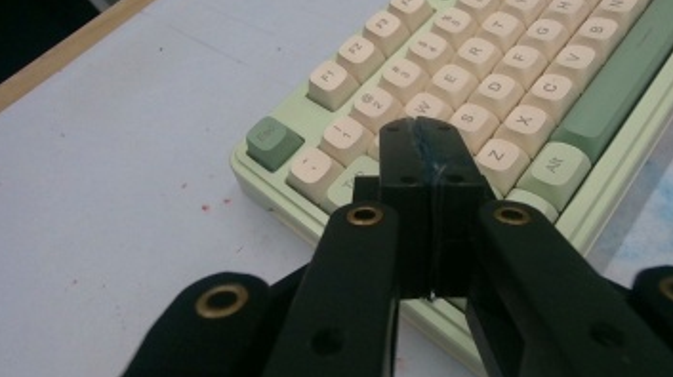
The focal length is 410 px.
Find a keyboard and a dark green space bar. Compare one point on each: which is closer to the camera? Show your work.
Keyboard: at (542, 48), depth ≈ 17.6 cm
Dark green space bar: at (590, 124), depth ≈ 14.9 cm
Comparison: 14.9 < 17.6
Closer: dark green space bar
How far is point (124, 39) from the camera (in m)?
0.33
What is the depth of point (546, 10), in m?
0.19
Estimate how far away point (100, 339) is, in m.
0.18
